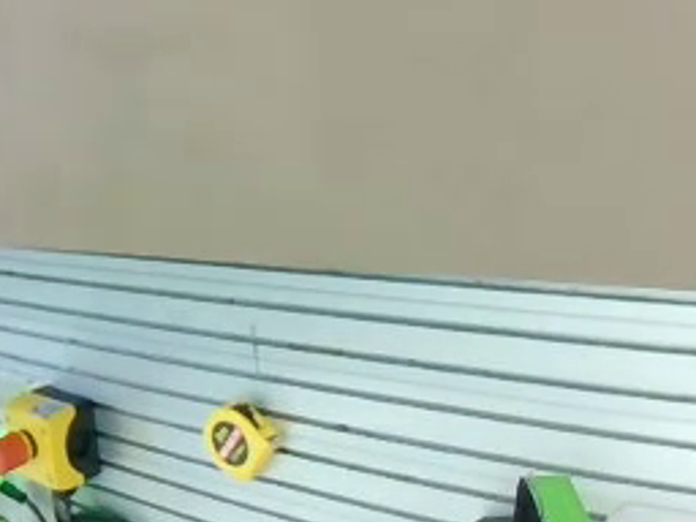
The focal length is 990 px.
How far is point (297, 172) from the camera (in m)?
0.529
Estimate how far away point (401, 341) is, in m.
0.679
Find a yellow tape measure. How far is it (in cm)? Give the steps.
Location: (237, 436)
Edge pixels: (213, 414), (263, 464)
Size in the image = √((263 − 213)² + (464 − 414)²) = 71 px
Real size ≈ 5.8 cm
Depth = focal length × real size / size in the image = 990 × 5.8 / 71 = 80.9 cm
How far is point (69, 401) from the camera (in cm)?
93.4
